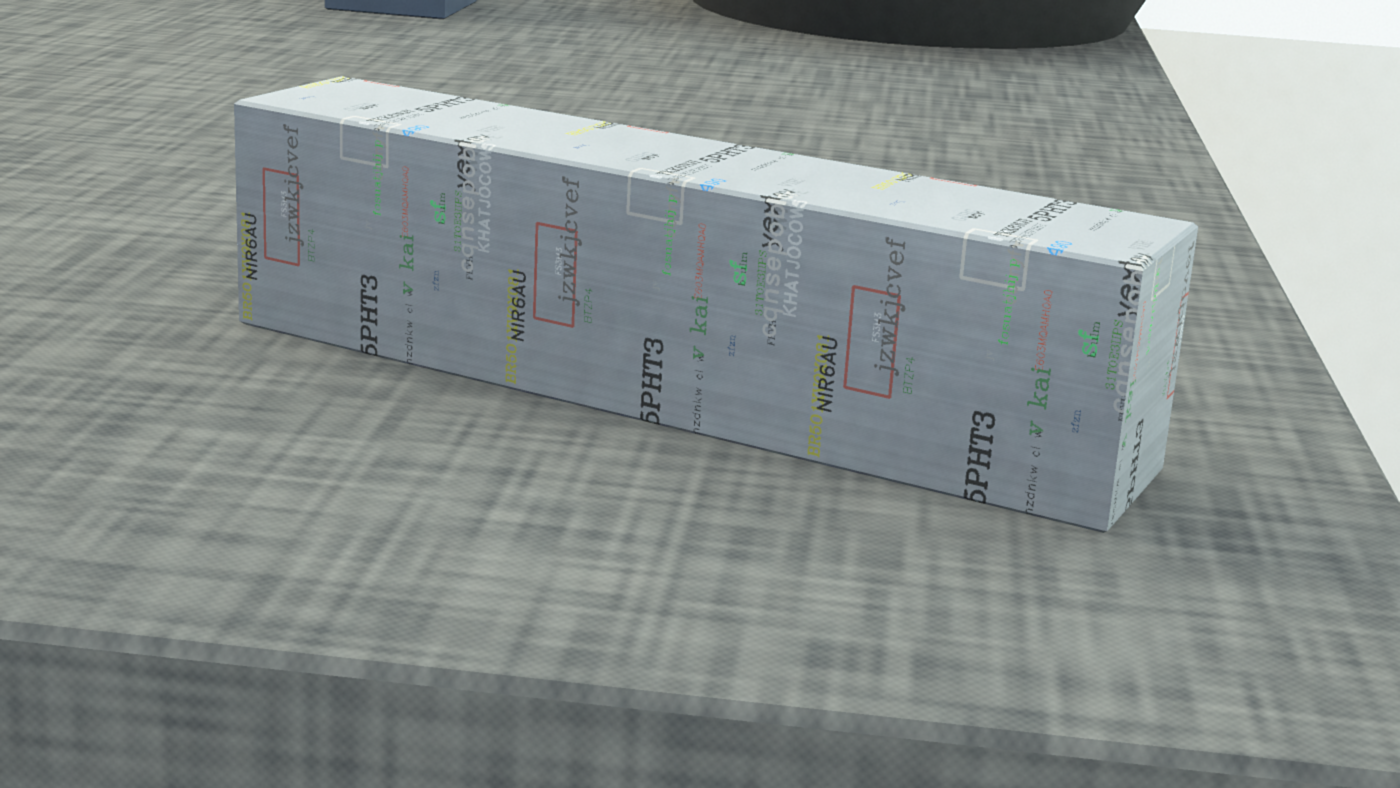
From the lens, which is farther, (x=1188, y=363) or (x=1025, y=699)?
(x=1188, y=363)

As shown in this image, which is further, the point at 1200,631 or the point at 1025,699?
the point at 1200,631

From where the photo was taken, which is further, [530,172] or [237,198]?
[237,198]

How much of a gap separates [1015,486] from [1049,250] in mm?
43

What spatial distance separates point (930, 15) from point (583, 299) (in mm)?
440

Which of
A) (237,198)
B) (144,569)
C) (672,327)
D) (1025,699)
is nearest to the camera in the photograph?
(1025,699)

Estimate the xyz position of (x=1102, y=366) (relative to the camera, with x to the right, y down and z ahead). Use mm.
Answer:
(67, -5, 332)

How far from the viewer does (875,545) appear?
33.1 centimetres

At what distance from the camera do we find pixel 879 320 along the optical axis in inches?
13.76

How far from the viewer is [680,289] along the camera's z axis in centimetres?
36.7

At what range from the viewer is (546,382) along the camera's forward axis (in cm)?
38.7

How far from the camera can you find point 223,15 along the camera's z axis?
2.524ft

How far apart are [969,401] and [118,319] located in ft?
0.607

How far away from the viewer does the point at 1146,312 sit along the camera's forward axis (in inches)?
13.10

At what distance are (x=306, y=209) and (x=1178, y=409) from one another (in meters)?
0.181

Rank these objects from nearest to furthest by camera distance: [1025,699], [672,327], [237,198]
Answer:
1. [1025,699]
2. [672,327]
3. [237,198]

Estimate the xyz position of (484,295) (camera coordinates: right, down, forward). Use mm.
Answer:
(-42, -19, 388)

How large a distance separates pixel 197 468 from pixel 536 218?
0.079 meters

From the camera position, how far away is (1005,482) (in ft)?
1.138

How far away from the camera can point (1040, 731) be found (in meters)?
0.275

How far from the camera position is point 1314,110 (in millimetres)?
4195

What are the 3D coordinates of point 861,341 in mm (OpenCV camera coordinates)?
(29, -9, 352)

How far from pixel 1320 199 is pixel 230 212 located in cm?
317.6
